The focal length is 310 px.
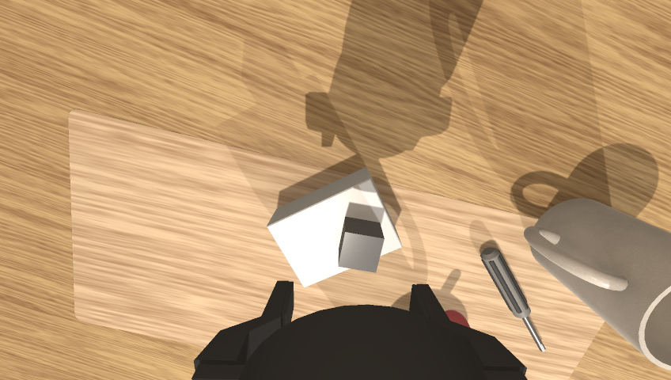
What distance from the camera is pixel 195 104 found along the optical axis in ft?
0.796

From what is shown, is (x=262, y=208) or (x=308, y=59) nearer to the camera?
(x=308, y=59)

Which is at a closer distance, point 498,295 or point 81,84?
point 81,84

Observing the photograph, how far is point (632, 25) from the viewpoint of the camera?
0.218 m

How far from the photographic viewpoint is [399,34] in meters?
0.223

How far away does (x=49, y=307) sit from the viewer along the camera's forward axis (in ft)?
1.007

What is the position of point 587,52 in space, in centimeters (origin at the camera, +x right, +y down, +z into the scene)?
(18.5, -10.1, 22.4)

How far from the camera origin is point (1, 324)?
315 mm

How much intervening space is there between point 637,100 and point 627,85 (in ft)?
0.051

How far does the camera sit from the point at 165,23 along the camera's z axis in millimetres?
225

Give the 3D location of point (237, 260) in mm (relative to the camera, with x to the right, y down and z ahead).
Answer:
(-91, 66, 284)

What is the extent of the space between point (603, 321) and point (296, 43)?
37.8 centimetres

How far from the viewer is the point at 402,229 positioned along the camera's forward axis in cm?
27.0

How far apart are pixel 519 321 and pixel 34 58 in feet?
1.557

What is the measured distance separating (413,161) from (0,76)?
0.335m

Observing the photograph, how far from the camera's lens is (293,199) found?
0.867ft

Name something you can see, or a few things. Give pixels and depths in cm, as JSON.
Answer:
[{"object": "box", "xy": [322, 225], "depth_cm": 22.9}, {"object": "screwdriver", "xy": [509, 289], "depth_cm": 26.7}, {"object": "mug", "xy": [618, 255], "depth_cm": 19.2}, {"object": "cube", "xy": [360, 245], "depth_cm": 20.4}]

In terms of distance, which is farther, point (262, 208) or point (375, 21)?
point (262, 208)
